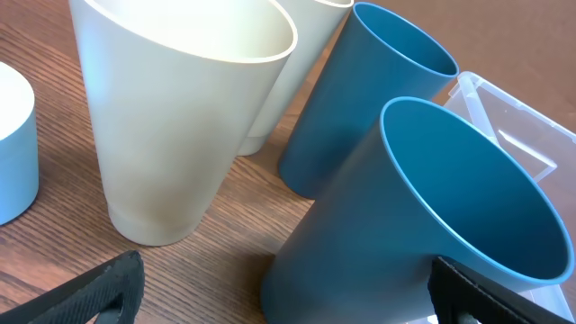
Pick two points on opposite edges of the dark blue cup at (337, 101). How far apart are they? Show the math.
Actual size ≈ 15.6 cm
Edges: (285, 149), (418, 29)
Apparent size = √((418 − 285)² + (149 − 29)²) = 179 px
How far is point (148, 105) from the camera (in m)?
0.110
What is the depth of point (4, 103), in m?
0.147
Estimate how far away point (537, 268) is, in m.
0.108
